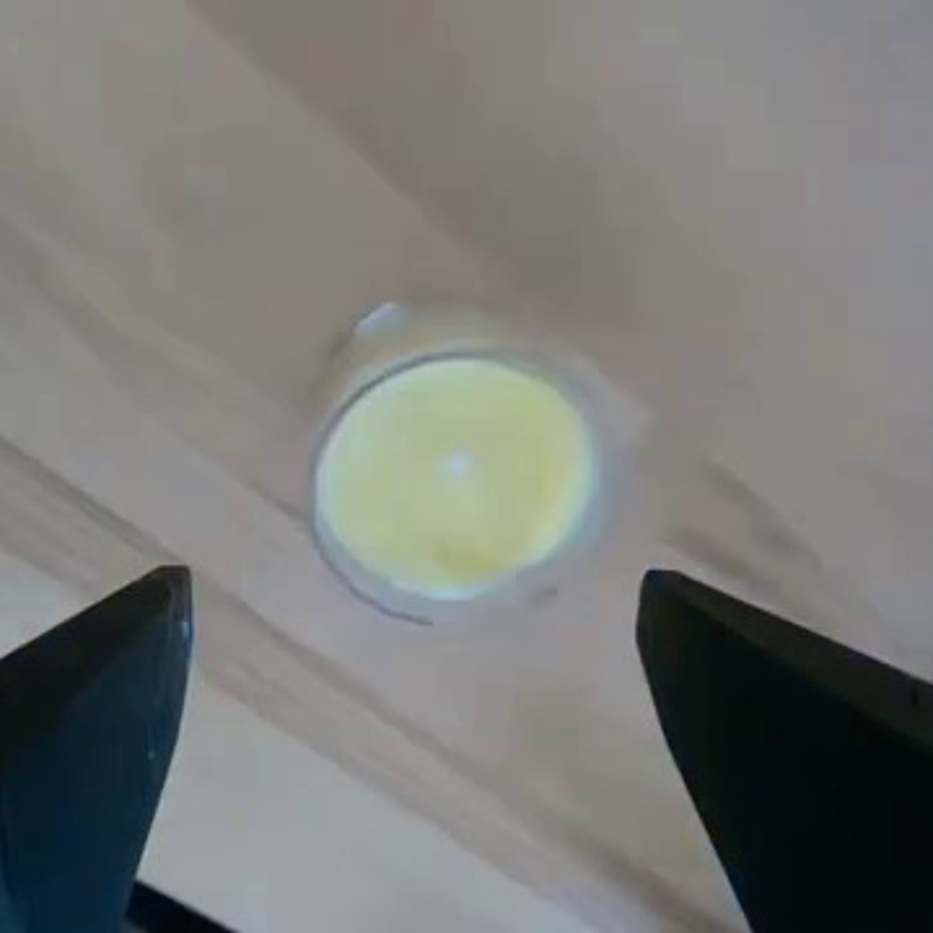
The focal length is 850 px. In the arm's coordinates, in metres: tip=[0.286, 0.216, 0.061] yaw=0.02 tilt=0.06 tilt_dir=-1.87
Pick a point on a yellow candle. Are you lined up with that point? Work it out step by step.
Yellow candle: pixel (457, 470)
Where the gripper would land: (413, 478)
Error right in the picture: about 0.007 m
Error up in the picture: about 0.002 m
Picture right, in the arm's axes = (cos(yaw), sin(yaw)) = (cos(0.02), sin(0.02)) = (1.000, 0.020)
Picture up, in the arm's axes = (-sin(yaw), cos(yaw)) = (-0.020, 1.000)
Move = error right * picture right + error up * picture up = 0.007 * (1.000, 0.020) + 0.002 * (-0.020, 1.000) = (0.007, 0.002) m
New position = tip + move = (0.286, 0.216) + (0.007, 0.002) = (0.293, 0.218) m
Length of the move = sqrt(0.007^2 + 0.002^2) = 0.007 m
Lined up (within 0.02 m)? 0.007 < 0.02, so yes
